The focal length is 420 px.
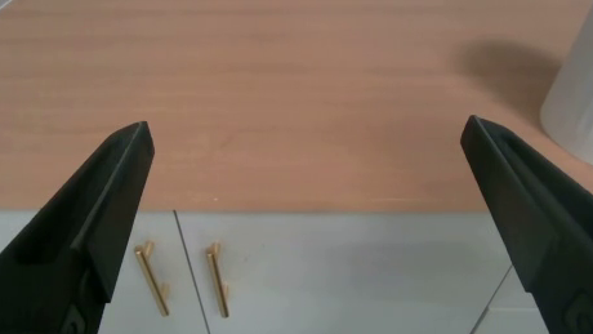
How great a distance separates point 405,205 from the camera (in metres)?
0.407

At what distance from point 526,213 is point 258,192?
33.0 cm

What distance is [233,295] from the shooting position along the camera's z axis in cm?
54.1

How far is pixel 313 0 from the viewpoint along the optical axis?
78.9 centimetres

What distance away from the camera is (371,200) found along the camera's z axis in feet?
1.343

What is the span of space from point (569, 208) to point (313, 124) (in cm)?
41.0

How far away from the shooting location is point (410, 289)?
53.5cm

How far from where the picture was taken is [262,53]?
624 mm

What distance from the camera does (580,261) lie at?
0.262ft

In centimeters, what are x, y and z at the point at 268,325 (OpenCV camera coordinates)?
(-4.1, 22.9, 60.9)

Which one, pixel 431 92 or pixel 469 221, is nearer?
pixel 469 221

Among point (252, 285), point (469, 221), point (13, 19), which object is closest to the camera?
point (469, 221)

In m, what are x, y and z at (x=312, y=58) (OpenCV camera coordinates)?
(0.023, -0.162, 0.614)

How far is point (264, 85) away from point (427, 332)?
0.432m

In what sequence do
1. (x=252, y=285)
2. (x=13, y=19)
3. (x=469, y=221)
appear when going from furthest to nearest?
(x=13, y=19) > (x=252, y=285) > (x=469, y=221)

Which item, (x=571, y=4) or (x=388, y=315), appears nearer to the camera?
(x=388, y=315)

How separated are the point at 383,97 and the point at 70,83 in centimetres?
43.0

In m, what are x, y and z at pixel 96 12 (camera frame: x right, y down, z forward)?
(-0.375, -0.290, 0.746)

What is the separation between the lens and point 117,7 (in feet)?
2.499

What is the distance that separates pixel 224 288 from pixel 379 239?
8.08 inches

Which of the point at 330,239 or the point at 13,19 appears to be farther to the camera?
the point at 13,19

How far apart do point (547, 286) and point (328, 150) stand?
1.225 feet

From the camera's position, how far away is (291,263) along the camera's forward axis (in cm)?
48.2
